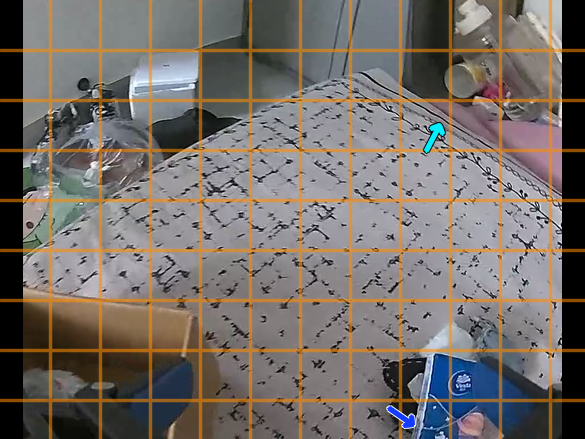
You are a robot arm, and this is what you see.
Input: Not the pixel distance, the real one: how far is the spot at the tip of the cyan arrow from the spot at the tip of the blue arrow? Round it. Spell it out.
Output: fifteen inches
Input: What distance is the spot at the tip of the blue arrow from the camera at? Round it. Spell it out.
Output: eleven inches
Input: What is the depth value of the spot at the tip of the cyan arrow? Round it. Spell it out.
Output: twenty-one inches
